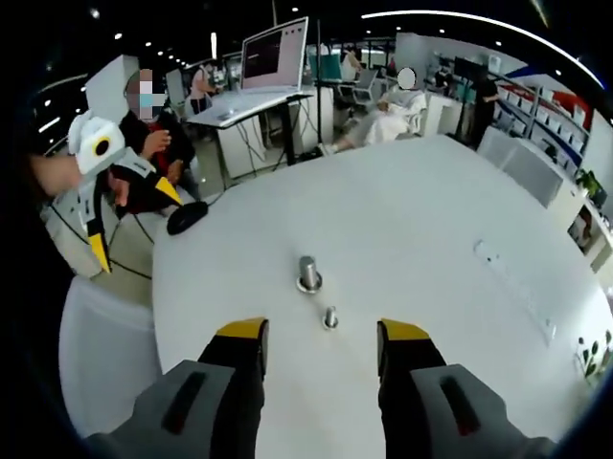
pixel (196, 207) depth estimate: 38.8 centimeters
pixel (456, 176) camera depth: 47.8 centimeters
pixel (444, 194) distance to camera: 41.7 centimeters
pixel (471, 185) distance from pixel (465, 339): 45.0 centimeters
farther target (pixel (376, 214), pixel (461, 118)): pixel (461, 118)
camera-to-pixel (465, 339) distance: 20.0 centimeters
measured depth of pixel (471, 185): 44.7 centimeters
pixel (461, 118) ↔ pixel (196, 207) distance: 362.9 centimeters
